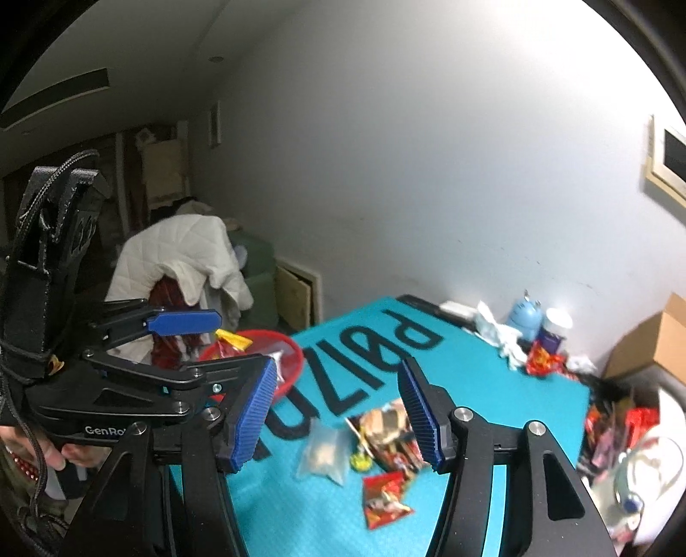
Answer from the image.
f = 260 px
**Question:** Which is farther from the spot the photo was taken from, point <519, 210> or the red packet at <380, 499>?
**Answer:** Point <519, 210>

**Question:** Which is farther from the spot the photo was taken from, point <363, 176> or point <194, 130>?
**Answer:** Point <194, 130>

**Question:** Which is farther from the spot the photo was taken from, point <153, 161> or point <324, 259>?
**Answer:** Point <153, 161>

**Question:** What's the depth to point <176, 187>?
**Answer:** 2.40 metres

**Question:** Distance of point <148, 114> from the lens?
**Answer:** 1.84 metres

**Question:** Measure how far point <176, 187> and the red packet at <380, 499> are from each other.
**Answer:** 3.19 metres

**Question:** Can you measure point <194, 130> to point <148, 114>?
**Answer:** 0.66 metres

